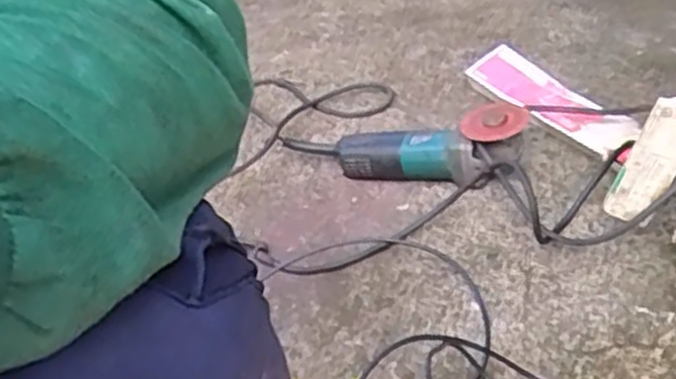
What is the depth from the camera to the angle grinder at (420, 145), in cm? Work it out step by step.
Edge pixels: (301, 151), (525, 110)
Actual span parallel to the image plane ≈ 30.6 cm
Span in pixels = √((525 − 301)² + (151 − 110)²) = 228 px
Focal length ≈ 770 px
Depth = focal length × actual span / span in pixels = 770 × 30.6 / 228 = 103.3 cm
